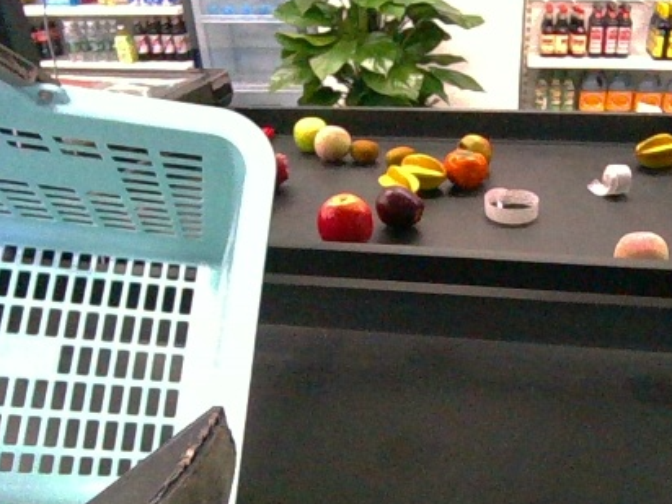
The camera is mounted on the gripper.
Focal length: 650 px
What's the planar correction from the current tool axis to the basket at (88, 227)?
24.9cm left, 12.7cm down.
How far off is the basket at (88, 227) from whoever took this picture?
45.2cm.
